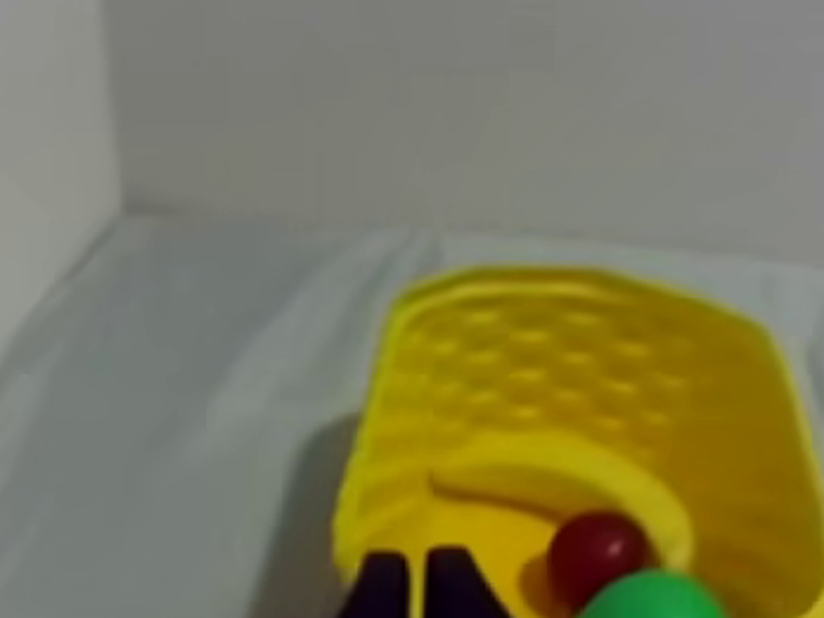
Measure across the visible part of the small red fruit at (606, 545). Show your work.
True size: about 4.5 cm
Edges: (551, 579), (638, 527)
Apparent size = sqrt((638 - 551)^2 + (579 - 527)^2) = 101 px
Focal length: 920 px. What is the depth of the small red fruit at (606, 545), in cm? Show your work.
Depth = focal length * true size / apparent size = 920 * 4.5 / 101 = 41.0 cm
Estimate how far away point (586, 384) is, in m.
0.47
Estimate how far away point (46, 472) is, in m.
0.51
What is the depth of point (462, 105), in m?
0.65
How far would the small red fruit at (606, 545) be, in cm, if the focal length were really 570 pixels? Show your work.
Depth = focal length * true size / apparent size = 570 * 4.5 / 101 = 25.4 cm
